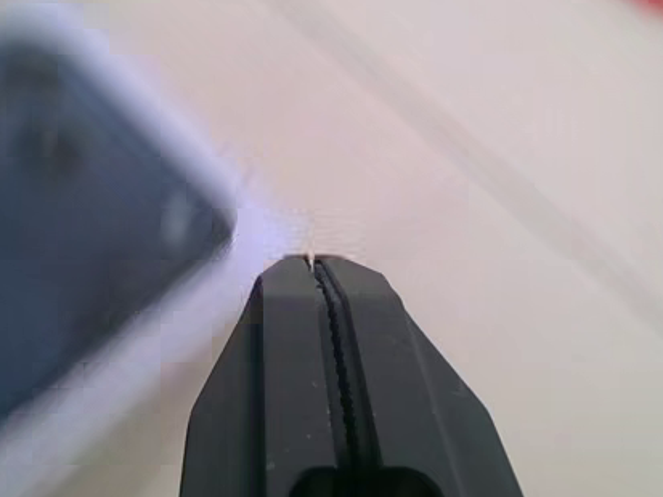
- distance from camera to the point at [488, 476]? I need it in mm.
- It's 63 millimeters away.
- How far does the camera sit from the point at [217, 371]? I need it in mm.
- That's 70 millimeters.
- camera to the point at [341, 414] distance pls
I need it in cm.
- The camera is 6.5 centimeters from the point at [341, 414].
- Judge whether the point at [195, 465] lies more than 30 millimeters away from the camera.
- Yes.
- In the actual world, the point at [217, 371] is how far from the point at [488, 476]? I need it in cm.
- It's about 3.0 centimeters.
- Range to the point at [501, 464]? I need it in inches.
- About 2.5 inches.
